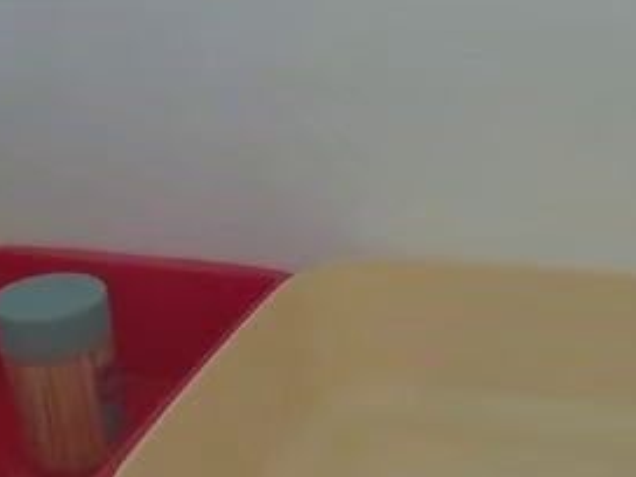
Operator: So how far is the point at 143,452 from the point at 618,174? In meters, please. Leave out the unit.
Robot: 0.249
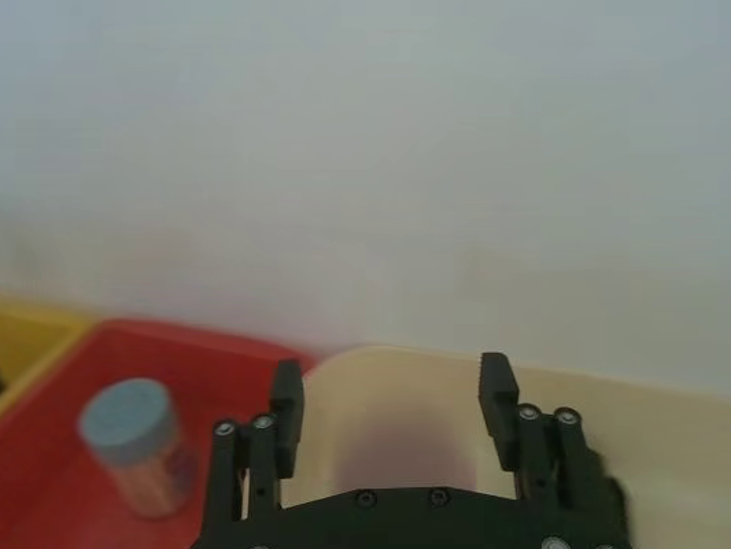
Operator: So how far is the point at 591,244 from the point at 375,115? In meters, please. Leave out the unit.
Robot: 0.129
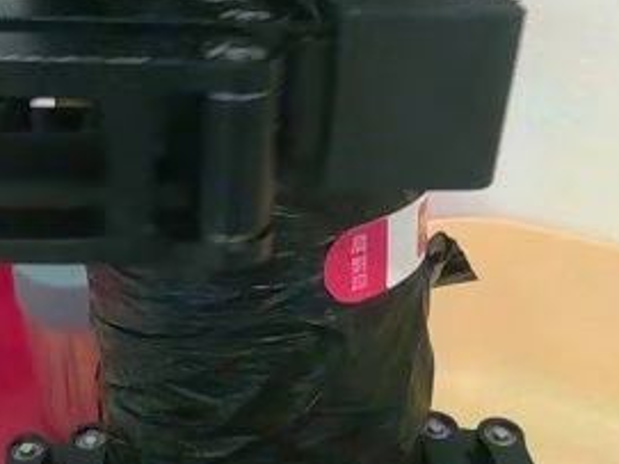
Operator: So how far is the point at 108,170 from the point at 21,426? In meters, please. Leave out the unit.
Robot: 0.295
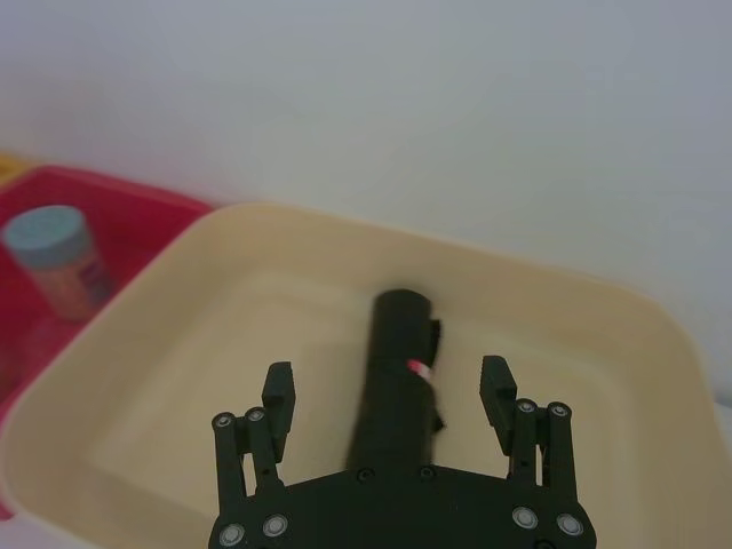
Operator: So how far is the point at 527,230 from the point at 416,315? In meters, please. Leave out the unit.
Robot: 0.094
